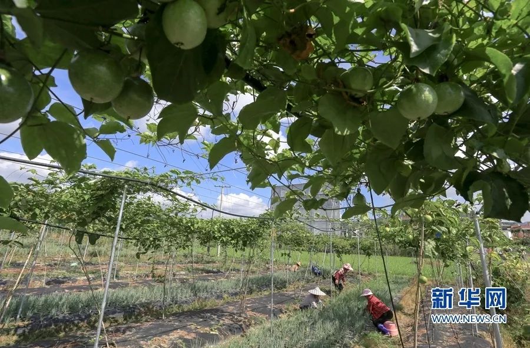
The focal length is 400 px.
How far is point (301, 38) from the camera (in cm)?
49.7
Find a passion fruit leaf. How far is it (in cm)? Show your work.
Location: (182, 63)
Opposite edges: (148, 55), (222, 72)
Size in pixels = √((222 − 148)² + (72 − 55)²) = 76 px
Actual size ≈ 8.6 cm
Distance from the camera = focal length × actual size / size in pixels = 400 × 8.6 / 76 = 45.3 cm
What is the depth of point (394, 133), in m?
0.507
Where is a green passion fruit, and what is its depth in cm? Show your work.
Location: (96, 76)
Opposite edges: (72, 58), (119, 94)
Size in pixels = √((119 − 72)² + (94 − 58)²) = 59 px
Actual size ≈ 6.5 cm
Distance from the camera = focal length × actual size / size in pixels = 400 × 6.5 / 59 = 44.1 cm
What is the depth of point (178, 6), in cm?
42.6
